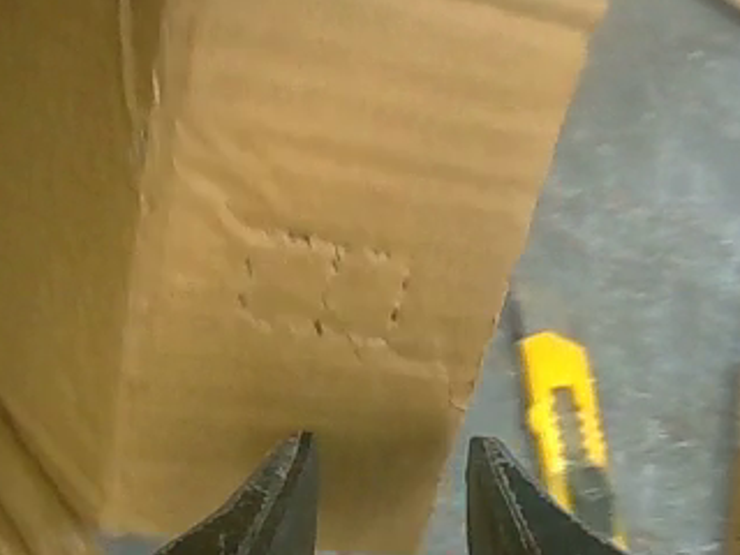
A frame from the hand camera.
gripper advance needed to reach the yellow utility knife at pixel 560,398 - 9 cm.
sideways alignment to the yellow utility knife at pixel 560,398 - 5 cm right.
